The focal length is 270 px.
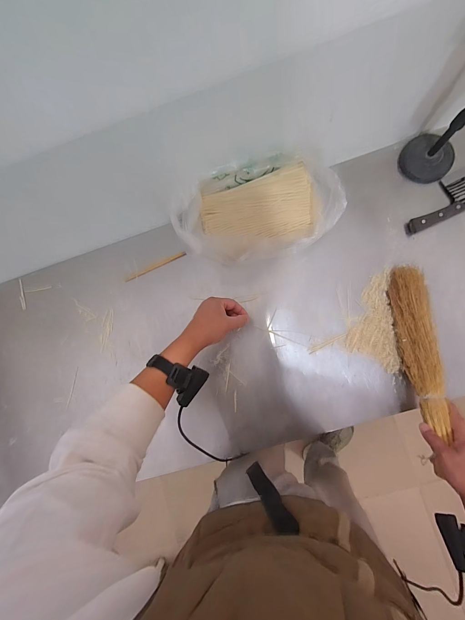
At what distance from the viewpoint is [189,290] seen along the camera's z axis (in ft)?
2.254

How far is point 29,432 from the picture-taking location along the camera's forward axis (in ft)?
2.273

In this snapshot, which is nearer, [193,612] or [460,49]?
[193,612]

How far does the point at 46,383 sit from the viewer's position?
2.329 feet

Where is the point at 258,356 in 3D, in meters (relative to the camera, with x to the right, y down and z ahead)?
(0.062, 0.111, 0.659)

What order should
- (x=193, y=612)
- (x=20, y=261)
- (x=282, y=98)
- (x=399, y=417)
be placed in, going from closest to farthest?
(x=193, y=612), (x=282, y=98), (x=20, y=261), (x=399, y=417)

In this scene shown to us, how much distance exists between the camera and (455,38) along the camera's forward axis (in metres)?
0.413

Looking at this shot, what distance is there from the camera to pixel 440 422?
517 mm

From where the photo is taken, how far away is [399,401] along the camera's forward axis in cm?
61.4

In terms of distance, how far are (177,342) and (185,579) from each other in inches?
12.00

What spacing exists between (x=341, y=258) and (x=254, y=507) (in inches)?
21.12

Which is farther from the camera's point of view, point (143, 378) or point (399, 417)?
point (399, 417)

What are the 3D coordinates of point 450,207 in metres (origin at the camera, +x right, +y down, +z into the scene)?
(0.494, -0.231, 0.619)

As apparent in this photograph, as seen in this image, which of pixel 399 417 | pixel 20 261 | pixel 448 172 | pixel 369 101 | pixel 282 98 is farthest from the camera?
pixel 399 417

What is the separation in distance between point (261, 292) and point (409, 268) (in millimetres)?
328

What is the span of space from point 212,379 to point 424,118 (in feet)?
2.454

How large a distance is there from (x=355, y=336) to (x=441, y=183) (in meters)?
0.408

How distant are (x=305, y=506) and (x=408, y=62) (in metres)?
0.733

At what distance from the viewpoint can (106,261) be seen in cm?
70.4

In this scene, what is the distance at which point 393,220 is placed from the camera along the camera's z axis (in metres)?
0.652

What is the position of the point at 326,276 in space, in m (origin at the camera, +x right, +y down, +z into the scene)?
(0.221, -0.080, 0.641)

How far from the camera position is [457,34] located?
0.408 m
